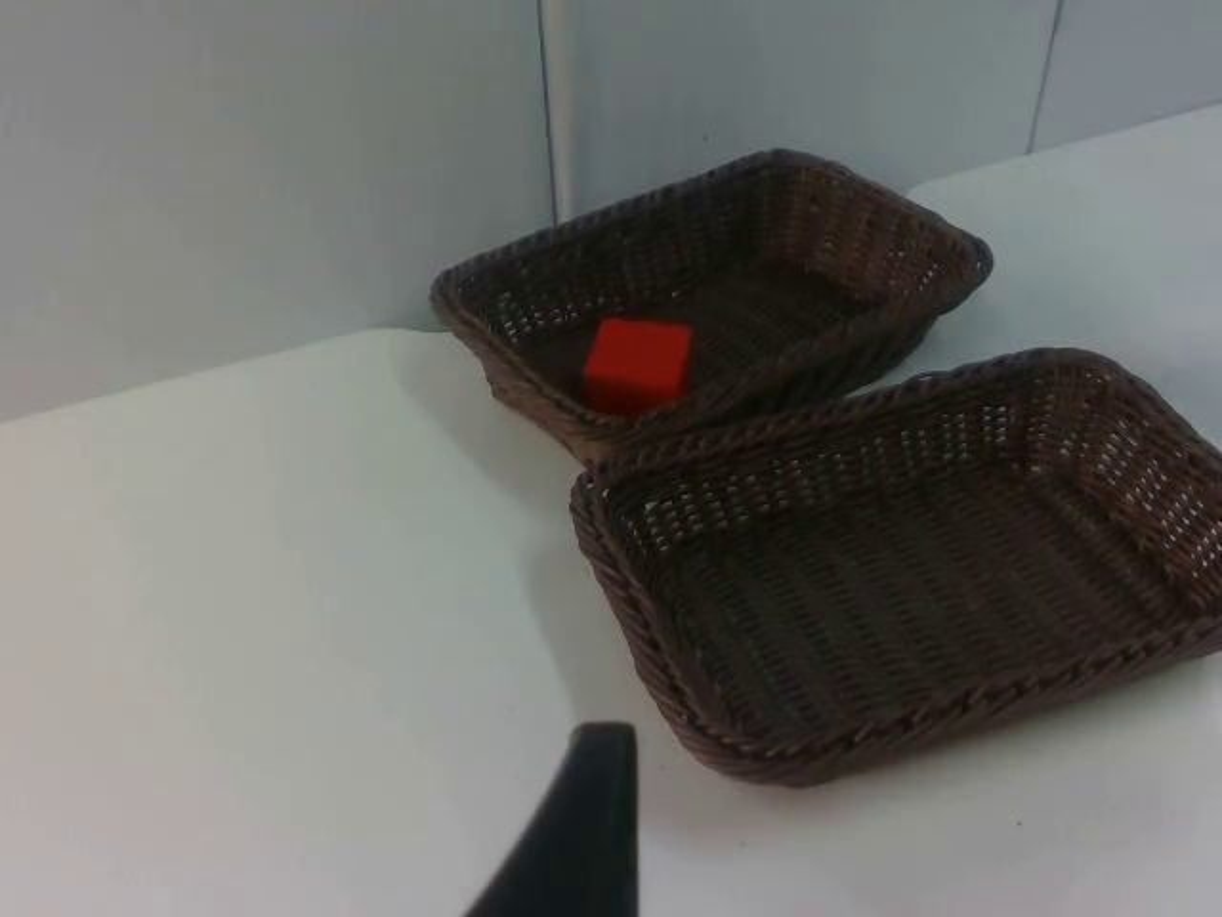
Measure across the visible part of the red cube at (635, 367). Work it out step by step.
Real size ≈ 5.3 cm
Edges: (586, 363), (686, 373)
Size in the image = √((686 − 586)² + (373 − 363)²) = 100 px
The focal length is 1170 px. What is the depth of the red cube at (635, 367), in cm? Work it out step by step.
Depth = focal length × real size / size in the image = 1170 × 5.3 / 100 = 62.0 cm
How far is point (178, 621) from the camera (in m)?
0.569
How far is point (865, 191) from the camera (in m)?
0.735
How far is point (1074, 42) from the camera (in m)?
0.876
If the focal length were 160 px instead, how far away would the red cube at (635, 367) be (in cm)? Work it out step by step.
Depth = focal length × real size / size in the image = 160 × 5.3 / 100 = 8.5 cm
